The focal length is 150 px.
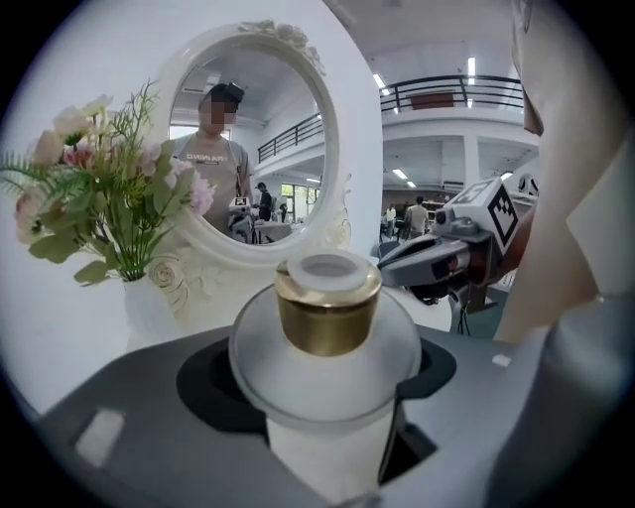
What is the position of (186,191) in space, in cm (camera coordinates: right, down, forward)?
(-17.8, -7.9, 15.2)

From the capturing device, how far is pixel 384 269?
157 mm

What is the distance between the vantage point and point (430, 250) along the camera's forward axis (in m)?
0.14

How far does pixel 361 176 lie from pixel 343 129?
231 mm

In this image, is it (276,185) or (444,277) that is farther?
(276,185)

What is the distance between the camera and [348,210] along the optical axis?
0.57 meters

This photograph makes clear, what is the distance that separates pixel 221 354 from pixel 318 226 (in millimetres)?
421

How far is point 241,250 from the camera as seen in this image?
0.946 ft

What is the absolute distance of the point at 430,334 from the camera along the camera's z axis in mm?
69

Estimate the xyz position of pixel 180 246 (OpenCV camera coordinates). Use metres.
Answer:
(-0.242, -0.009, 0.204)

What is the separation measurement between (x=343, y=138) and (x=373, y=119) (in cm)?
52.3

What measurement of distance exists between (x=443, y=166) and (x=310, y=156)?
3675 mm

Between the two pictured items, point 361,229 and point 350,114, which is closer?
point 350,114

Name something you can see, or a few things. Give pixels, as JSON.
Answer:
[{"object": "small container", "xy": [326, 341]}]

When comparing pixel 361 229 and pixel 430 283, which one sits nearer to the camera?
pixel 430 283

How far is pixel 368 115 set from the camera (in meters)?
0.63

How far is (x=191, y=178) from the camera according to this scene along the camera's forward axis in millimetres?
156

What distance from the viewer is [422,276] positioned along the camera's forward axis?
13.8 centimetres
